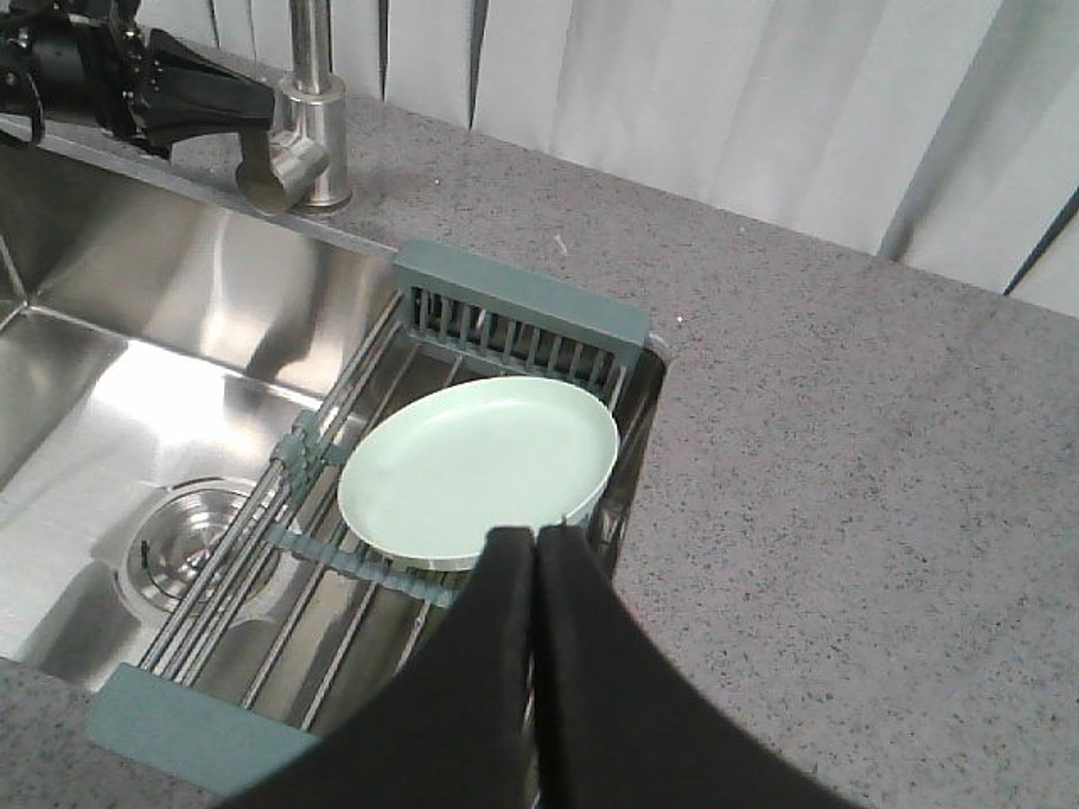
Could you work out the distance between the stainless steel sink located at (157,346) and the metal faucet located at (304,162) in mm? 273 millimeters
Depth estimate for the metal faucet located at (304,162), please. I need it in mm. 586 millimeters
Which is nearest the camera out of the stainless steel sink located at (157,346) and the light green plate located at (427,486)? the light green plate
